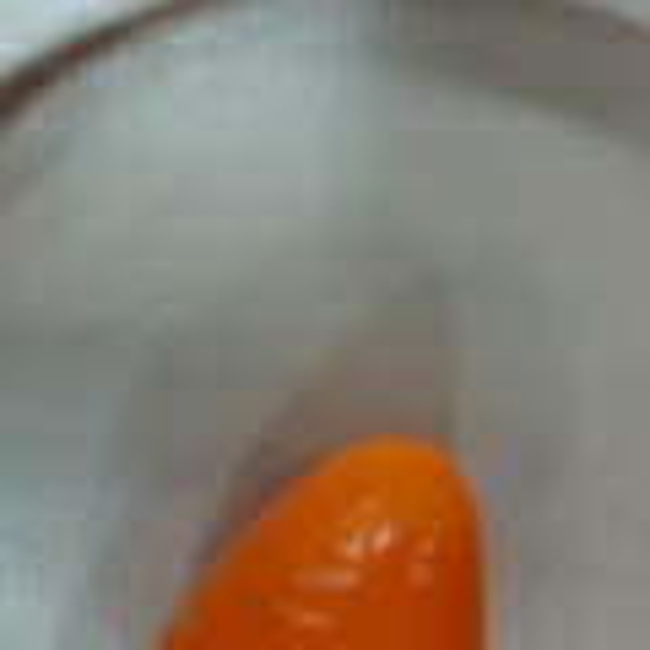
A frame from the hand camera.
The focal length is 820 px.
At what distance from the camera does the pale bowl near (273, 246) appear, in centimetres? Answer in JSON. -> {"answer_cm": 8.0}
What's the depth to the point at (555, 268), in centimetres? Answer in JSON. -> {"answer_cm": 8.3}
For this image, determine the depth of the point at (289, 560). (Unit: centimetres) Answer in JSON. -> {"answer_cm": 6.9}
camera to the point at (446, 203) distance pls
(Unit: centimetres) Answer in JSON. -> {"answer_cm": 8.0}
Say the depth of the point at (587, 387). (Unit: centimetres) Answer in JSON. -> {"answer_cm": 8.7}
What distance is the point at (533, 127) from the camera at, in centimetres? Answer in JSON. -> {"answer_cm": 7.8}
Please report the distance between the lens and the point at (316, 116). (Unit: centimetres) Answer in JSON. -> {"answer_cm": 7.7}
